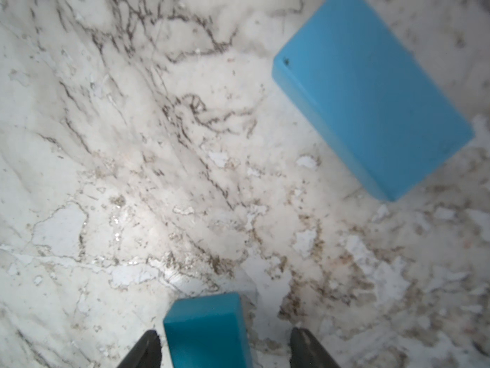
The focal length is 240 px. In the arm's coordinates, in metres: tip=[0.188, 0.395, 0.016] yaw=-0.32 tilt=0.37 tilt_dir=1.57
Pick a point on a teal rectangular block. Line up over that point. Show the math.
Teal rectangular block: at (210, 359)
Where the gripper would land: (221, 345)
Gap right in the image ~ -0.003 m
Gap up in the image ~ -0.002 m
Image right, in the arm's axes = (cos(yaw), sin(yaw)) = (cos(-0.32), sin(-0.32)) = (0.949, -0.315)
Image up, in the arm's axes = (-sin(yaw), cos(yaw)) = (0.315, 0.949)
Move = gap right * image right + gap up * image up = -0.003 * (0.949, -0.315) + (-0.002) * (0.315, 0.949) = (-0.003, -0.001) m
Target = tip + move = (0.188, 0.395) + (-0.003, -0.001) = (0.185, 0.394) m
Distance to move = sqrt((-0.003)**2 + (-0.001)**2) = 0.003 m
Lined up already (within 0.02 m)? 0.003 < 0.02, so yes
